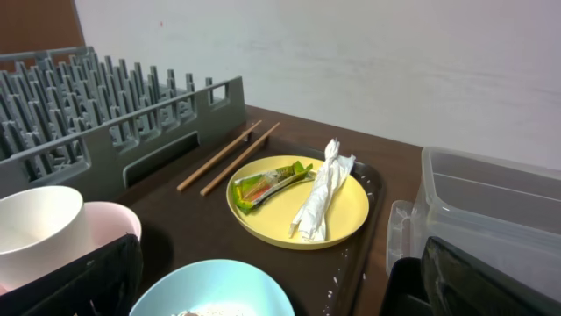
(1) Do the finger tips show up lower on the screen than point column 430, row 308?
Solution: No.
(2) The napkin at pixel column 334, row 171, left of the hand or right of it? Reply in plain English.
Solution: To bring the tool in line with the napkin at pixel column 334, row 171, nudge it right.
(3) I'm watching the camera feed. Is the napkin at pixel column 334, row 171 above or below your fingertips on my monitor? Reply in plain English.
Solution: In the picture, the napkin at pixel column 334, row 171 is above the fingertips.
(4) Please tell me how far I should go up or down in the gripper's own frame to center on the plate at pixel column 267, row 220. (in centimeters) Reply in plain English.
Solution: The TCP, moving up or down in the gripper's frame to center on the plate at pixel column 267, row 220, needs to go 14.4 centimeters down.
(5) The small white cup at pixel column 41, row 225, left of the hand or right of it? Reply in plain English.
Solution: To bring the tool in line with the small white cup at pixel column 41, row 225, nudge it left.
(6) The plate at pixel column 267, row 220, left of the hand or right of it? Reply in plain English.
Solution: To bring the tool in line with the plate at pixel column 267, row 220, nudge it left.
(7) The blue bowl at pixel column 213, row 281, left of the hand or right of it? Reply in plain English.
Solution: To bring the tool in line with the blue bowl at pixel column 213, row 281, nudge it left.
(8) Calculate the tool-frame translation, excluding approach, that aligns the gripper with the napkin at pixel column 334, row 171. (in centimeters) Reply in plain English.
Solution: To center the napkin at pixel column 334, row 171 on the tool axis, the gripper moves 7.9 centimeters right and 11.7 centimeters down.
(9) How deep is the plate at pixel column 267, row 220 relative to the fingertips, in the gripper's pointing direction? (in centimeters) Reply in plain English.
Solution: To be level with the plate at pixel column 267, row 220, the gripper must still advance 21.2 centimeters.
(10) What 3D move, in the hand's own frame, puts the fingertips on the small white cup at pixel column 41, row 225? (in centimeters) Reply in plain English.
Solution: Measured from the fingertips in the gripper's own frame, the small white cup at pixel column 41, row 225 lies 23.3 centimeters left, 10.5 centimeters down and 15.0 centimeters forward.
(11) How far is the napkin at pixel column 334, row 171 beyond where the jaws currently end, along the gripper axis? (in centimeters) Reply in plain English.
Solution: For the fingertips to be even with the napkin at pixel column 334, row 171, the arm must advance 29.0 centimeters.
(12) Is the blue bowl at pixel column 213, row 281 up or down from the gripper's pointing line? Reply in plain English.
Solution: To aim directly at the blue bowl at pixel column 213, row 281, the end effector must shift, in its own frame, down.
